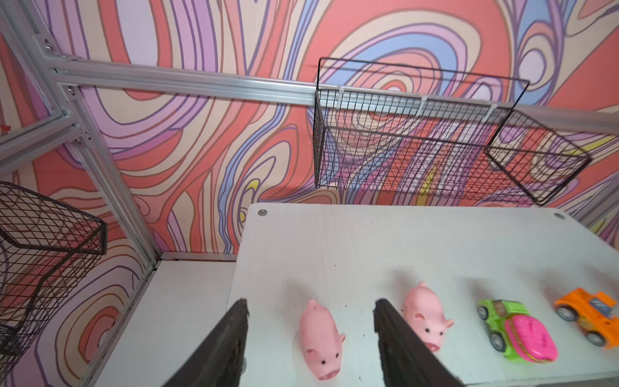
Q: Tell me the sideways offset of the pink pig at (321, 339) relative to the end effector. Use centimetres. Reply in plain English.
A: Close to 0.8 centimeters right.
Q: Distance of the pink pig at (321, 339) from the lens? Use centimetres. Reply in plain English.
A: 16.0 centimeters.
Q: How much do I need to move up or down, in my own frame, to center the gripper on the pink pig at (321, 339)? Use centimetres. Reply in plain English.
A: Nudge it 7.7 centimeters down.
